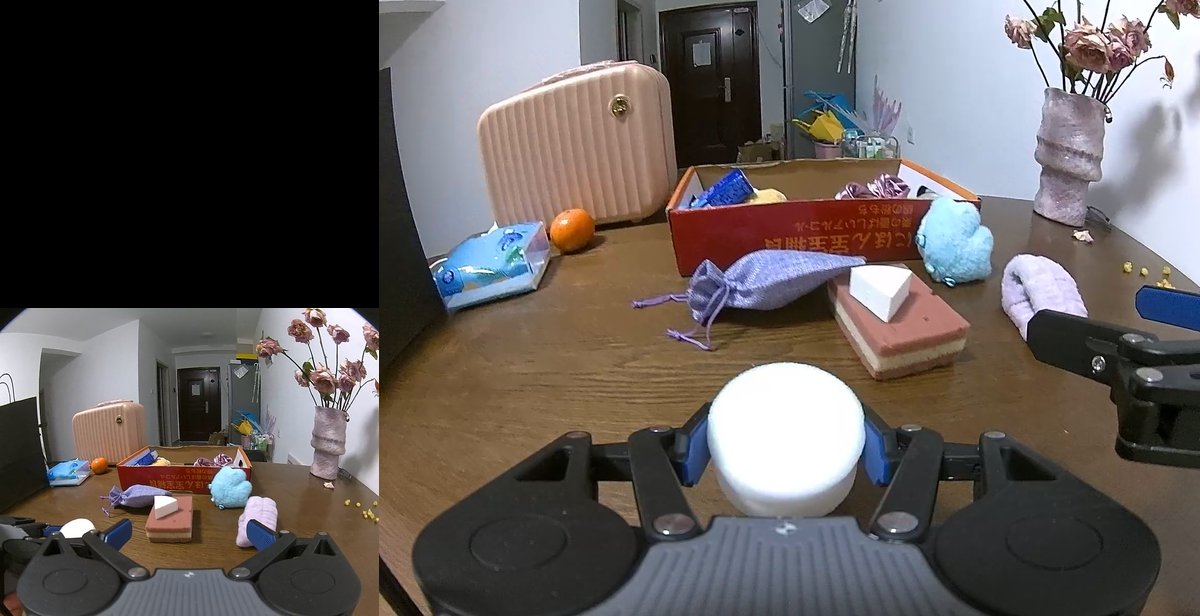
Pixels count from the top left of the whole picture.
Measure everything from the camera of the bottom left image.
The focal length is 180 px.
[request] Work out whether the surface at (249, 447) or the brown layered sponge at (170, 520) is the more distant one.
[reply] surface at (249, 447)
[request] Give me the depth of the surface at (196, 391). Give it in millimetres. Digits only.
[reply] 4422
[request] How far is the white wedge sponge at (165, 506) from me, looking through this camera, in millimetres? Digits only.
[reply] 277
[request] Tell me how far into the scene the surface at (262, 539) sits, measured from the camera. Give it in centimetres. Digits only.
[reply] 10.6
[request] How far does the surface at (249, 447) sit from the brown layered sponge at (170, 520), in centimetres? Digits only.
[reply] 252.0
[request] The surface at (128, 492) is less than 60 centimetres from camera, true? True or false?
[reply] true
